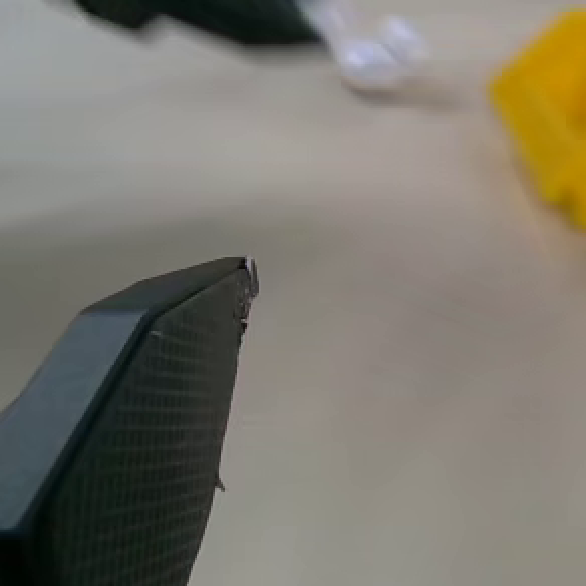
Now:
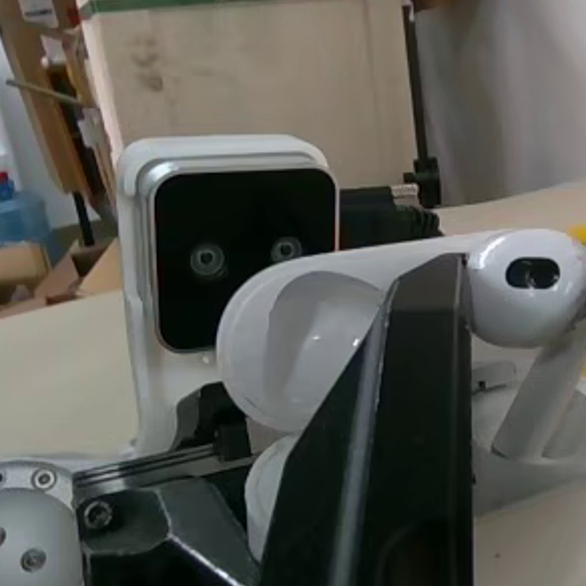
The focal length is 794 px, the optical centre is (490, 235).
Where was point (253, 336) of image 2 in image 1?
moved
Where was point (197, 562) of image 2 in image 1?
moved
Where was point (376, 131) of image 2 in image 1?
out of view
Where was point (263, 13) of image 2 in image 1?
out of view
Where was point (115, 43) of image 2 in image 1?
out of view
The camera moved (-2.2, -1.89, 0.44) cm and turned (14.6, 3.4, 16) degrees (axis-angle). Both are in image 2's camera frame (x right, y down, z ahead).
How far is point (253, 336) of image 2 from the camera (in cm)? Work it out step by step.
Same point in image 1: it moved, so can't triangulate
Depth by eye: about 11.4 cm
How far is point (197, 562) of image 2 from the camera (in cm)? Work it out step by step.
Same point in image 1: it moved, so can't triangulate
Depth by eye: about 11.7 cm
